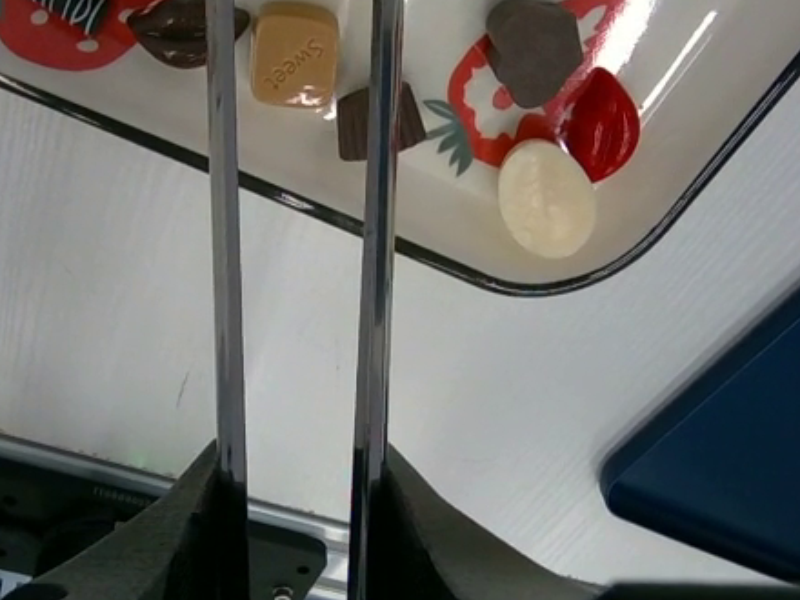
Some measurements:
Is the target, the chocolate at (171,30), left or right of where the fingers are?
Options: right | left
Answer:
left
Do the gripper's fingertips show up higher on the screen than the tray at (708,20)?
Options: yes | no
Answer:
no
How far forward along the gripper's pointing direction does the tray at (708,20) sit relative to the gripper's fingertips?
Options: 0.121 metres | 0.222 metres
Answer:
0.121 metres
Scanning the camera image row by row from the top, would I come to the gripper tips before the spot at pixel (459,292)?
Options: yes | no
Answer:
no
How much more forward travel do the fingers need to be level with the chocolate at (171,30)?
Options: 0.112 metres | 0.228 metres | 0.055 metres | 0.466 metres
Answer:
0.112 metres
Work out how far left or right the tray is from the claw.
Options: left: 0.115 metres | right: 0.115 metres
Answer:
right: 0.115 metres
